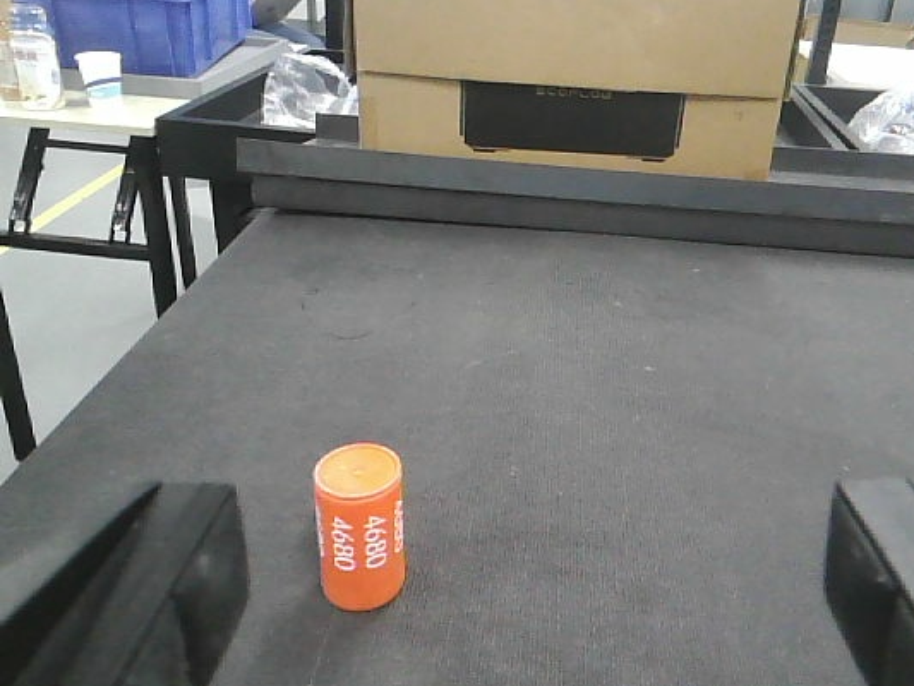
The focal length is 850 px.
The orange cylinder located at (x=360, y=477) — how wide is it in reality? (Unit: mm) 43 mm.
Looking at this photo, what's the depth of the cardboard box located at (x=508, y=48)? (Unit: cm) 90.1 cm.
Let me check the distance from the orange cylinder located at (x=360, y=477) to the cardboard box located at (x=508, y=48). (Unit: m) 0.581 m.
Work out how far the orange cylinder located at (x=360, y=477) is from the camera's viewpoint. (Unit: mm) 446 mm.
